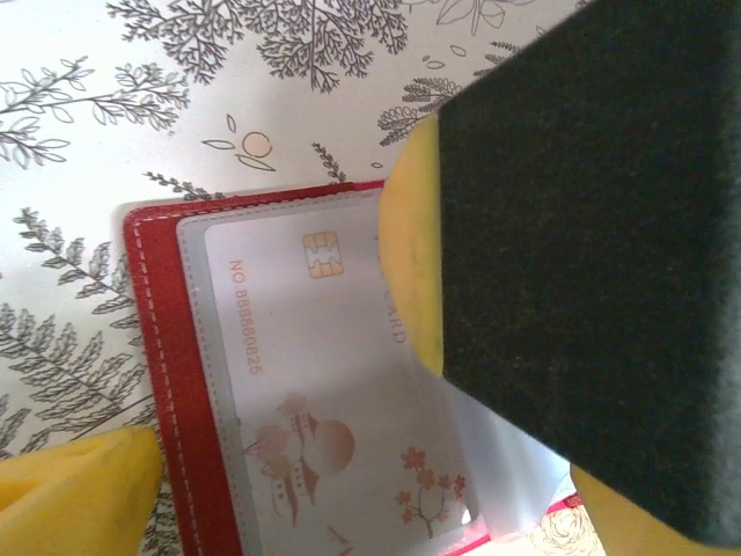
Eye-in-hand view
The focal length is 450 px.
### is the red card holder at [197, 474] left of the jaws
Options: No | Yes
Yes

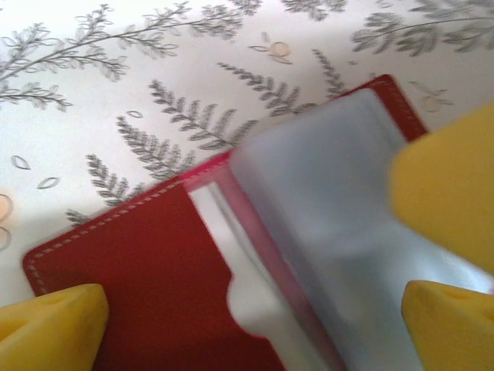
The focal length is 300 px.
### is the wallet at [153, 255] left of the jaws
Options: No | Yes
Yes

